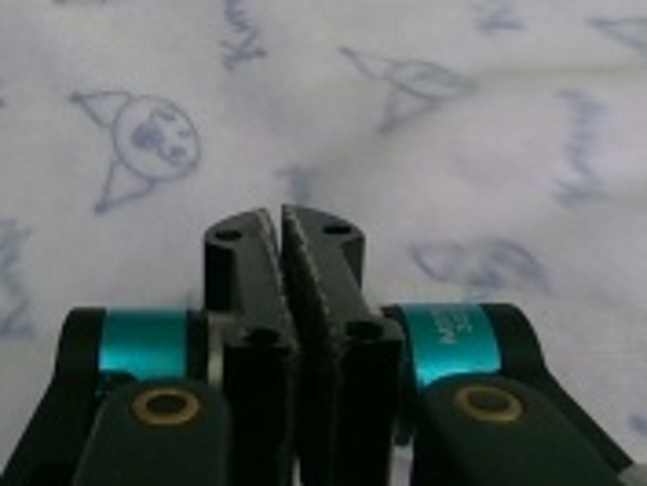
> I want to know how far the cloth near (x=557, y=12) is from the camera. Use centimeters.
19.1 cm
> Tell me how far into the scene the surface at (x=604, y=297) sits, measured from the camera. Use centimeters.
16.0 cm
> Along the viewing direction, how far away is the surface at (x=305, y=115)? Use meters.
0.172 m
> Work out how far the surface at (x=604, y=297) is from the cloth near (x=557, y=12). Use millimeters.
70 mm
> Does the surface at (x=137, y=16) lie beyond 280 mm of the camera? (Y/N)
N
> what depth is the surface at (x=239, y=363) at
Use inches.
3.1 in
